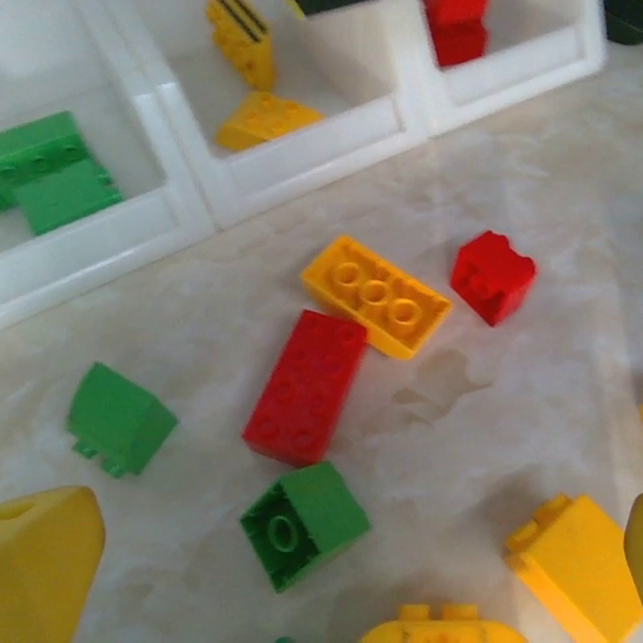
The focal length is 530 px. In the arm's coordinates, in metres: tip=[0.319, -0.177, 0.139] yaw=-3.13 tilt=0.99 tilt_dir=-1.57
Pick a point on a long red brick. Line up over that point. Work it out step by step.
Long red brick: at (307, 386)
Spot straight below the gripper: (356, 581)
Gap right in the picture: about -0.020 m
Gap up in the picture: about 0.072 m
Picture right, in the arm's axes = (cos(yaw), sin(yaw)) = (cos(-3.13), sin(-3.13)) = (-1.000, -0.012)
Picture up, in the arm's axes = (-sin(yaw), cos(yaw)) = (0.012, -1.000)
Move = gap right * picture right + gap up * picture up = -0.020 * (-1.000, -0.012) + 0.072 * (0.012, -1.000) = (0.021, -0.072) m
Target = tip + move = (0.319, -0.177) + (0.021, -0.072) = (0.340, -0.249) m
Length of the move = sqrt(0.021^2 + (-0.072)^2) = 0.075 m
Lined up before moving (within 0.02 m)? 0.075 >= 0.02, so no
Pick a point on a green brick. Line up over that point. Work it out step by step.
Green brick: at (304, 523)
Spot straight below the gripper: (356, 581)
Gap right in the picture: about -0.018 m
Gap up in the picture: about 0.016 m
Picture right, in the arm's axes = (cos(yaw), sin(yaw)) = (cos(-3.13), sin(-3.13)) = (-1.000, -0.012)
Picture up, in the arm's axes = (-sin(yaw), cos(yaw)) = (0.012, -1.000)
Move = gap right * picture right + gap up * picture up = -0.018 * (-1.000, -0.012) + 0.016 * (0.012, -1.000) = (0.018, -0.016) m
Target = tip + move = (0.319, -0.177) + (0.018, -0.016) = (0.337, -0.193) m
Length of the move = sqrt(0.018^2 + (-0.016)^2) = 0.024 m
Lined up before moving (within 0.02 m)? 0.024 >= 0.02, so no
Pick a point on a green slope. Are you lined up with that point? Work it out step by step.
Green slope: at (119, 418)
Spot straight below the gripper: (356, 581)
Gap right in the picture: about -0.092 m
Gap up in the picture: about 0.055 m
Picture right, in the arm's axes = (cos(yaw), sin(yaw)) = (cos(-3.13), sin(-3.13)) = (-1.000, -0.012)
Picture up, in the arm's axes = (-sin(yaw), cos(yaw)) = (0.012, -1.000)
Move = gap right * picture right + gap up * picture up = -0.092 * (-1.000, -0.012) + 0.055 * (0.012, -1.000) = (0.093, -0.054) m
Target = tip + move = (0.319, -0.177) + (0.093, -0.054) = (0.412, -0.231) m
Length of the move = sqrt(0.093^2 + (-0.054)^2) = 0.108 m
Lined up (within 0.02 m)? 0.108 >= 0.02, so no
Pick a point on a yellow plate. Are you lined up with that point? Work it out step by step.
Yellow plate: at (377, 295)
Spot straight below the gripper: (356, 581)
Gap right in the picture: about 0.008 m
Gap up in the picture: about 0.119 m
Picture right, in the arm's axes = (cos(yaw), sin(yaw)) = (cos(-3.13), sin(-3.13)) = (-1.000, -0.012)
Picture up, in the arm's axes = (-sin(yaw), cos(yaw)) = (0.012, -1.000)
Move = gap right * picture right + gap up * picture up = 0.008 * (-1.000, -0.012) + 0.119 * (0.012, -1.000) = (-0.007, -0.119) m
Target = tip + move = (0.319, -0.177) + (-0.007, -0.119) = (0.312, -0.296) m
Length of the move = sqrt((-0.007)^2 + (-0.119)^2) = 0.119 m
Lined up (within 0.02 m)? 0.119 >= 0.02, so no
